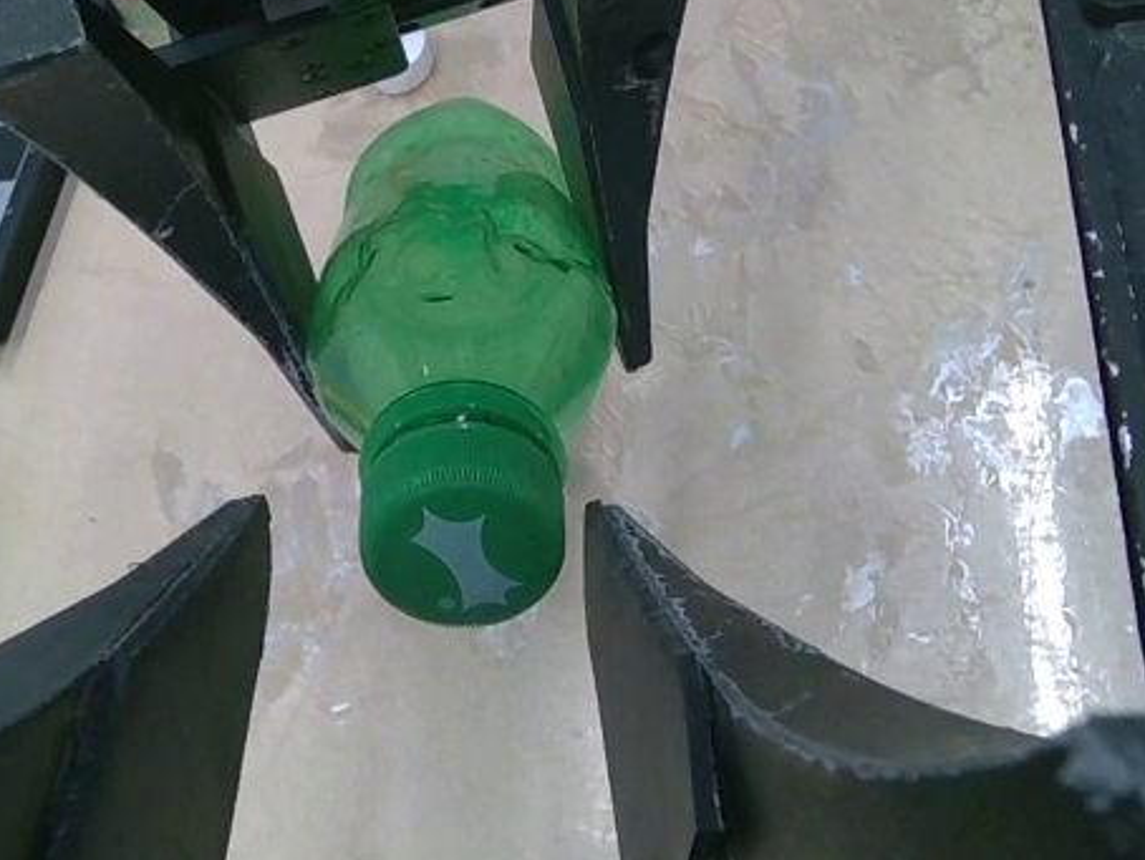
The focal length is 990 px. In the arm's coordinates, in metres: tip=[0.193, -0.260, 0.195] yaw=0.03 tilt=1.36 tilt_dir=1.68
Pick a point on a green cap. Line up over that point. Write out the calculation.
Green cap: at (465, 462)
Spot straight below the gripper: (423, 533)
Offset right in the image ~ 0.011 m
Offset up in the image ~ 0.005 m
Image right, in the arm's axes = (cos(yaw), sin(yaw)) = (cos(0.03), sin(0.03)) = (1.000, 0.030)
Image up, in the arm's axes = (-sin(yaw), cos(yaw)) = (-0.030, 1.000)
Move = offset right * image right + offset up * image up = 0.011 * (1.000, 0.030) + 0.005 * (-0.030, 1.000) = (0.011, 0.005) m
New position = tip + move = (0.193, -0.260) + (0.011, 0.005) = (0.204, -0.255) m
Distance to move = sqrt(0.011**2 + 0.005**2) = 0.012 m
Lined up before the move (within 0.02 m)? 0.012 < 0.02, so yes
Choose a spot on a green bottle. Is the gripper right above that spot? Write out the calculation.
Green bottle: at (465, 301)
Spot straight below the gripper: (423, 533)
Offset right in the image ~ 0.006 m
Offset up in the image ~ 0.042 m
Image right, in the arm's axes = (cos(yaw), sin(yaw)) = (cos(0.03), sin(0.03)) = (1.000, 0.030)
Image up, in the arm's axes = (-sin(yaw), cos(yaw)) = (-0.030, 1.000)
Move = offset right * image right + offset up * image up = 0.006 * (1.000, 0.030) + 0.042 * (-0.030, 1.000) = (0.005, 0.042) m
New position = tip + move = (0.193, -0.260) + (0.005, 0.042) = (0.198, -0.218) m
Distance to move = sqrt(0.005**2 + 0.042**2) = 0.042 m
Lined up (within 0.02 m)? 0.042 >= 0.02, so no
